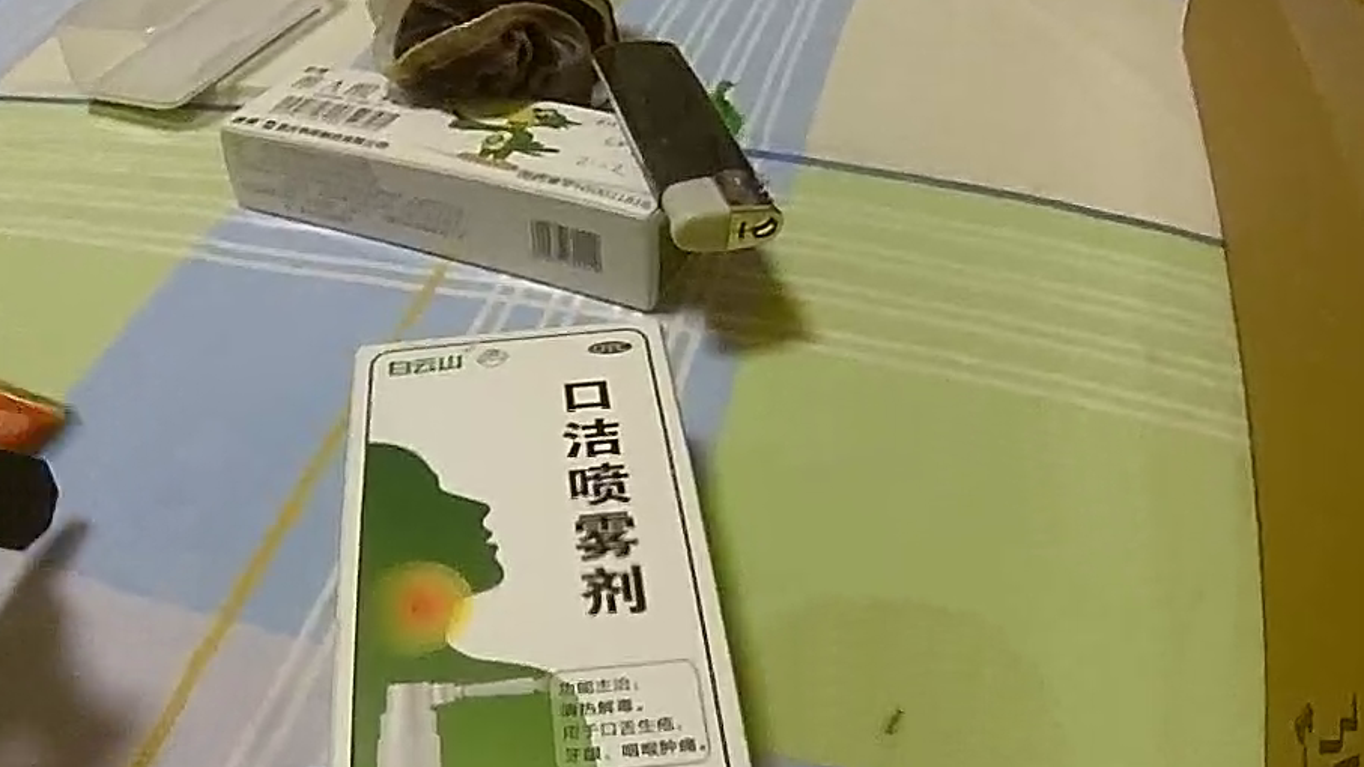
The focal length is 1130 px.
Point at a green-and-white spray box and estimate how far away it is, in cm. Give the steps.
Location: (539, 642)
Edge pixels: (334, 693), (729, 655)
Size in pixels = √((729 - 334)² + (693 - 655)²) = 397 px
True size ≈ 4.9 cm
Depth = focal length · true size / size in pixels = 1130 · 4.9 / 397 = 13.9 cm
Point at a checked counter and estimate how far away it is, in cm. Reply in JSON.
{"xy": [966, 448], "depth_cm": 21.7}
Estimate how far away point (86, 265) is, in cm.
28.3
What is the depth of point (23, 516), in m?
0.18
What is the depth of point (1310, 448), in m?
0.17
